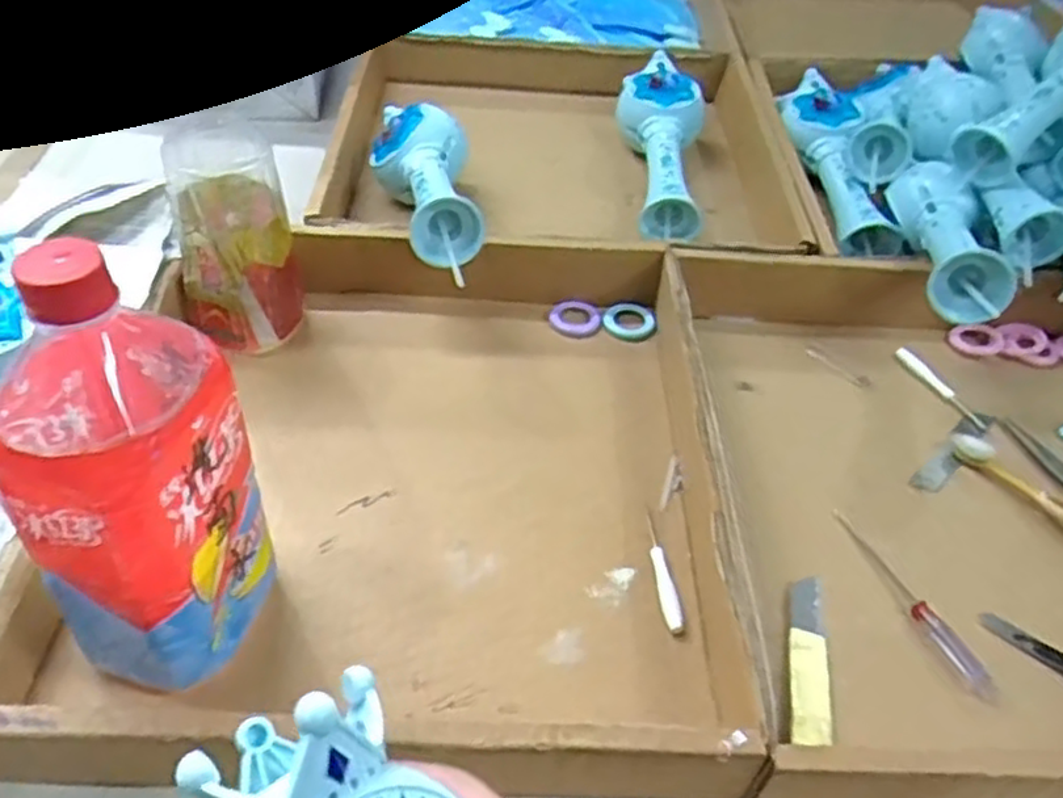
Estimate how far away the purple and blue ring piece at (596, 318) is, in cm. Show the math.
Edges: (547, 318), (656, 323)
Physical span across the line of sight ~ 8.1 cm
Apparent span = sqrt((656 - 547)**2 + (323 - 318)**2) = 109 px
Focal length ~ 860 px
Distance from the camera = focal length * physical span / apparent span = 860 * 8.1 / 109 = 63.9 cm
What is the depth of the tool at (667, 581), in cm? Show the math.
Edges: (647, 512), (680, 637)
Physical span across the line of sight ~ 7.3 cm
Apparent span = sqrt((680 - 647)**2 + (637 - 512)**2) = 129 px
Distance from the camera = focal length * physical span / apparent span = 860 * 7.3 / 129 = 48.7 cm
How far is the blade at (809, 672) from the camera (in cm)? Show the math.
Edges: (806, 577), (811, 747)
Physical span across the line of sight ~ 8.9 cm
Apparent span = sqrt((811 - 806)**2 + (747 - 577)**2) = 170 px
Distance from the camera = focal length * physical span / apparent span = 860 * 8.9 / 170 = 45.0 cm
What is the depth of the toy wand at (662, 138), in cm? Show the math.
Edges: (663, 50), (657, 240)
Physical span across the line of sight ~ 16.8 cm
Apparent span = sqrt((663 - 657)**2 + (240 - 50)**2) = 190 px
Distance from the camera = focal length * physical span / apparent span = 860 * 16.8 / 190 = 76.0 cm
